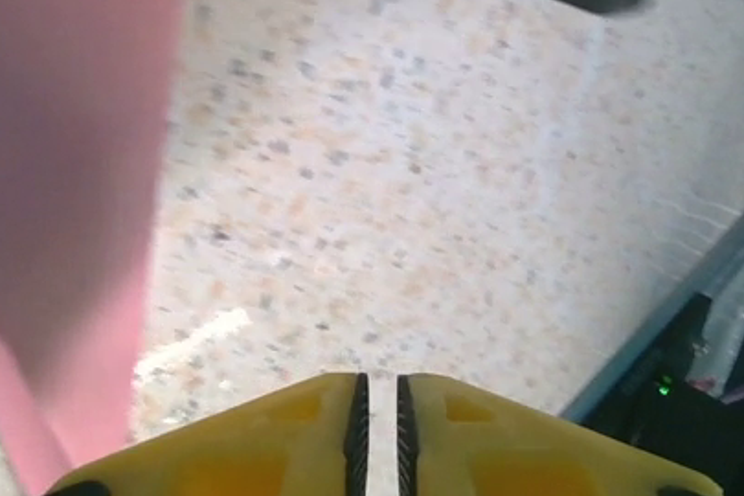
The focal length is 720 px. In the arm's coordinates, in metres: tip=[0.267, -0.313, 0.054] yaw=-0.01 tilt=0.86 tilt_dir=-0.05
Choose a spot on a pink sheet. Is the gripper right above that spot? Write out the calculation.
Pink sheet: at (24, 72)
Going straight down, the gripper lands at: (177, 261)
Error right in the image ≈ -0.016 m
Error up in the image ≈ 0.040 m
Image right, in the arm's axes = (cos(yaw), sin(yaw)) = (cos(-0.01), sin(-0.01)) = (1.000, -0.010)
Image up, in the arm's axes = (-sin(yaw), cos(yaw)) = (0.010, 1.000)
Move = error right × image right + error up × image up = -0.016 × (1.000, -0.010) + 0.040 × (0.010, 1.000) = (-0.016, 0.040) m
Goal = tip + move = (0.267, -0.313) + (-0.016, 0.040) = (0.251, -0.273) m
Length of the move = √((-0.016)² + 0.040²) = 0.043 m
Lined up (within 0.02 m)? 0.043 ≥ 0.02, so no
